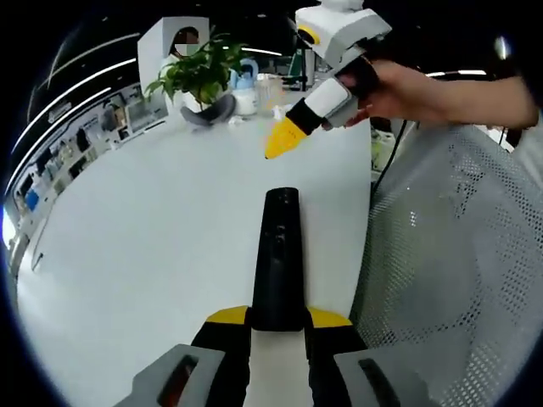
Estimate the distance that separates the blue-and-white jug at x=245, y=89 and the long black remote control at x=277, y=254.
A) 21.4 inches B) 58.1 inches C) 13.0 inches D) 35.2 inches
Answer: A
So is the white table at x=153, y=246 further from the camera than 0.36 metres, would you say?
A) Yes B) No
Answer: B
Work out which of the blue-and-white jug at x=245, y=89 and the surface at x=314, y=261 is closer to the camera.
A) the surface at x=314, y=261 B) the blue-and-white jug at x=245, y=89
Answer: A
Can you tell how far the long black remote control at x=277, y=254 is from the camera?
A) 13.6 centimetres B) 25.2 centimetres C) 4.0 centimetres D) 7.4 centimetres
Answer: A
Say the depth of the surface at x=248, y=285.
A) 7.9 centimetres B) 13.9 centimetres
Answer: B
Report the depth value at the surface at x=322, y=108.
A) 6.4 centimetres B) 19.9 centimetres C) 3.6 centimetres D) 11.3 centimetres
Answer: D
